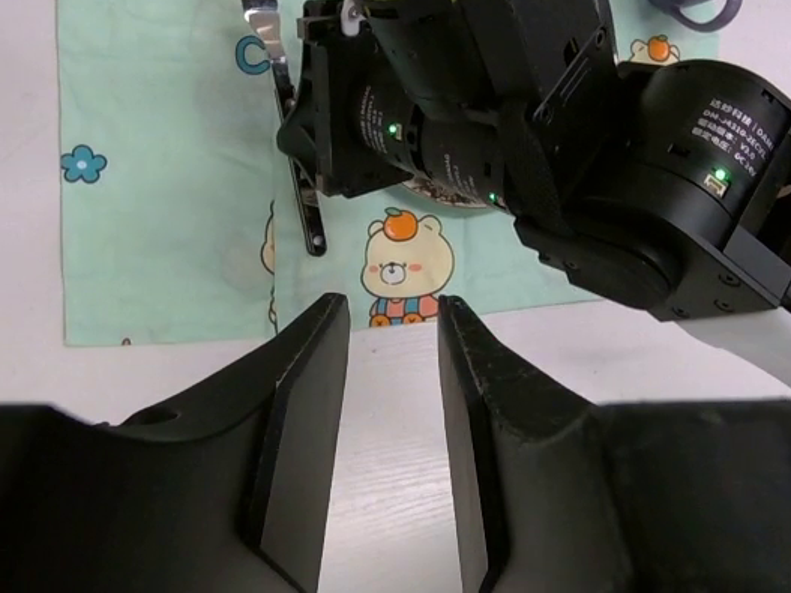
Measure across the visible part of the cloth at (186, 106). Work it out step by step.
True span ≈ 13.1 cm
Opposite edges: (62, 109), (274, 104)
Span in pixels = sqrt((274 - 62)^2 + (109 - 104)^2) = 212 px
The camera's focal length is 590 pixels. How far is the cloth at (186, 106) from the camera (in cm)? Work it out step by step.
Depth = focal length * true span / span in pixels = 590 * 13.1 / 212 = 36.5 cm
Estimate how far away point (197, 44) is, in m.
0.395
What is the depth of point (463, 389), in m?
0.092
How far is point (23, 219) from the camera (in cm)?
35.4
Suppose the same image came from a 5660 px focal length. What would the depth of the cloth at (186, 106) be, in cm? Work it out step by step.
Depth = focal length * true span / span in pixels = 5660 * 13.1 / 212 = 349.7 cm
